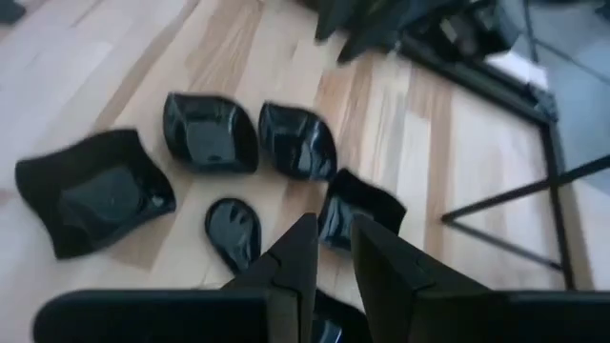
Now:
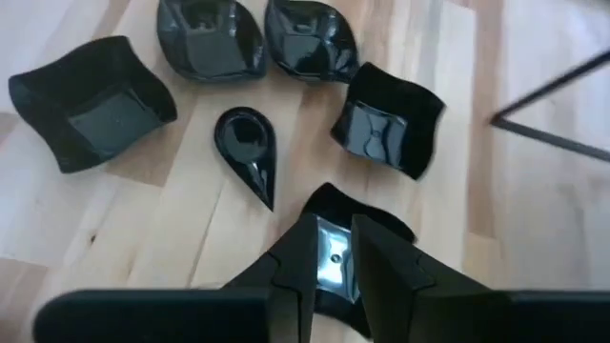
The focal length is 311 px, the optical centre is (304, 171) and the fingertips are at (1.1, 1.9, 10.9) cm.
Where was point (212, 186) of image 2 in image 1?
[197, 272]
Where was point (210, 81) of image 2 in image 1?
[205, 170]
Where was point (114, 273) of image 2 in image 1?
out of view
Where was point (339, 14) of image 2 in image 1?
[323, 124]
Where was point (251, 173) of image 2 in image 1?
[236, 262]
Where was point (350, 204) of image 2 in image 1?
[322, 300]
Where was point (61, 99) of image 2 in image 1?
[63, 183]
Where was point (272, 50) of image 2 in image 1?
[263, 148]
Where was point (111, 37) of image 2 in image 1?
[121, 130]
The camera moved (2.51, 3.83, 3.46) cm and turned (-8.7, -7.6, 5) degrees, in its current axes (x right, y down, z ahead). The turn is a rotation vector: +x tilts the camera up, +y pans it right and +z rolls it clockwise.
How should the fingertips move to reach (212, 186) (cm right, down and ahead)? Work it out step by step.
Match in image 1: (197, 272)
Lens distortion: small
Corrected for the turn = (197, 272) rotated by (8.7, 7.6, -5) degrees = (251, 226)
Disparity in y = 226 − 186 = 40 px
Pixels from centre = 226 − 171 = 55 px
Depth = (focal length × move down − pixels from centre × move ahead) / disparity = (311 × 3.83 − 55 × 3.46) / 40 = (1191.13 − 190.3) / 40 = 1000.83 / 40 = 25.0 cm
Right of the camera = (x − centre x) × depth / focal length = (212 − 304) × 25.0 / 311 = -7.4 cm
Down from the camera = (y − centre y) × depth / focal length = (186 − 171) × 25.0 / 311 = 1.2 cm
From the fingertips = (right, down, depth) − fingertips = (-7.4, 1.2, 25.0) − (1.1, 1.9, 10.9) = (-8.5, -0.7, 14.1) cm
Would closing now pinch that exact spot? no
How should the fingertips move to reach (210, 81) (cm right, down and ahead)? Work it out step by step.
Match in image 1: (205, 170)
Lens distortion: small
Corrected for the turn = (205, 170) rotated by (8.7, 7.6, -5) degrees = (246, 130)
Disparity in y = 130 − 81 = 49 px
Pixels from centre = 130 − 171 = -41 px
Depth = (focal length × move down − pixels from centre × move ahead) / disparity = (311 × 3.83 − (-41) × 3.46) / 49 = (1191.13 − (-141.86)) / 49 = 1332.99 / 49 = 27.2 cm
Right of the camera = (x − centre x) × depth / focal length = (210 − 304) × 27.2 / 311 = -8.2 cm
Down from the camera = (y − centre y) × depth / focal length = (81 − 171) × 27.2 / 311 = -7.9 cm
From the fingertips = (right, down, depth) − fingertips = (-8.2, -7.9, 27.2) − (1.1, 1.9, 10.9) = (-9.3, -9.8, 16.3) cm
Would closing now pinch that exact spot? no
